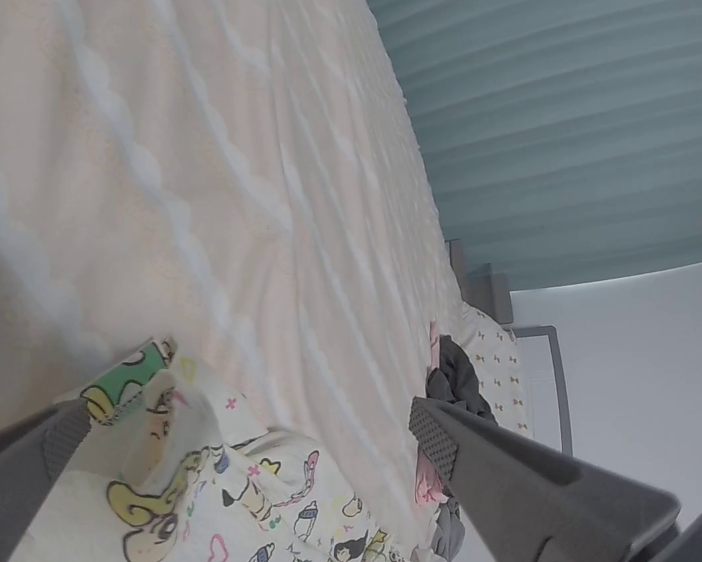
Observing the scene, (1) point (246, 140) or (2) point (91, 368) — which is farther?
(1) point (246, 140)

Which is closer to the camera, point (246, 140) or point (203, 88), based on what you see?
point (203, 88)

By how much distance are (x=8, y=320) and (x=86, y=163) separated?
0.07m

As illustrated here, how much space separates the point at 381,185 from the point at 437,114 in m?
1.01

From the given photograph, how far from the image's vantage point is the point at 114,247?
0.12 m

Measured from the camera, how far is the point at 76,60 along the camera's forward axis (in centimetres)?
10.1

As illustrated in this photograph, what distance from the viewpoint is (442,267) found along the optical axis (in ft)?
3.86

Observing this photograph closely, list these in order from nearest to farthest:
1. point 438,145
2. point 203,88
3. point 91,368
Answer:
point 91,368 → point 203,88 → point 438,145

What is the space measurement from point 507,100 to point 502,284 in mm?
1020

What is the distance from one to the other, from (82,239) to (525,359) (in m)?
1.80

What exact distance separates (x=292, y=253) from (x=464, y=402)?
0.66 metres

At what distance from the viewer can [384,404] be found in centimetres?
47.8

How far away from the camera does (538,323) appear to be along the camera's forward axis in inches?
69.66

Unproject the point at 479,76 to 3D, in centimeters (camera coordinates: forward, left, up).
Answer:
(123.6, -55.1, 77.3)

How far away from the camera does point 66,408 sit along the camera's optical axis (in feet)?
0.23

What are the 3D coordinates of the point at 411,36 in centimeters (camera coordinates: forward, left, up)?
(116.6, -28.6, 91.9)

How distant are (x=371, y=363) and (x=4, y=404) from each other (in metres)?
0.39

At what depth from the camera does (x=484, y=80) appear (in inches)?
48.91

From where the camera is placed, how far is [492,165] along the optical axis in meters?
1.49

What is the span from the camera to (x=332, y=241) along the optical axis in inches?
14.00

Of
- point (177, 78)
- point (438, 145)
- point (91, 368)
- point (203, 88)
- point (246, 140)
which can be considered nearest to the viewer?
point (91, 368)

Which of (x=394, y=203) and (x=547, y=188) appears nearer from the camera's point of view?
(x=394, y=203)

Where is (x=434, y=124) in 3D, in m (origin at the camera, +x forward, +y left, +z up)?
(1.407, -0.381, 0.649)
